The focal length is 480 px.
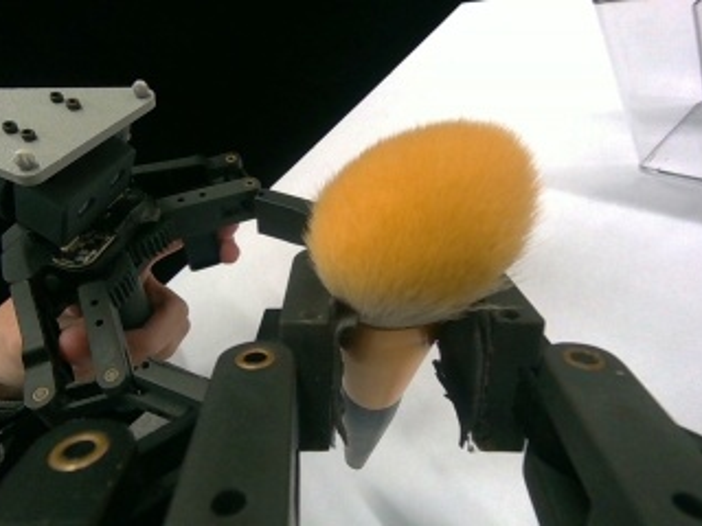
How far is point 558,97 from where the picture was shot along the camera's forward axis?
0.346 metres

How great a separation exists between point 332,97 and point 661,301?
0.919 metres

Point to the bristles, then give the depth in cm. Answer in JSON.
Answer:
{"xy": [422, 220], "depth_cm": 6.5}

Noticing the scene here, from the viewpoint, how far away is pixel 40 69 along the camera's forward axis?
749 mm

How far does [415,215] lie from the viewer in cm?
6.5

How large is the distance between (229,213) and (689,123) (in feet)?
0.709

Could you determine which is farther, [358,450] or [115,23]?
[115,23]

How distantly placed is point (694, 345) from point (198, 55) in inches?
35.05

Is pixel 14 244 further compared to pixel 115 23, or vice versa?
pixel 115 23

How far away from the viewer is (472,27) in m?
0.497

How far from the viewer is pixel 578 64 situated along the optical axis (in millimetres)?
357

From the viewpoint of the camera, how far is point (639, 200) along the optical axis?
253 mm

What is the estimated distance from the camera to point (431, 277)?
0.067 meters

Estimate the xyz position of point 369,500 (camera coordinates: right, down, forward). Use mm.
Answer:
(9, 116, 231)

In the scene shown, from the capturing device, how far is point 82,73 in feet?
2.561

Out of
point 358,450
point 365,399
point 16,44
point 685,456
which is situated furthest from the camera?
point 16,44

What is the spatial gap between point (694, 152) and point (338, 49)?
0.887 metres

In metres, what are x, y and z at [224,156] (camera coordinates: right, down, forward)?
(-0.067, -0.056, 0.250)
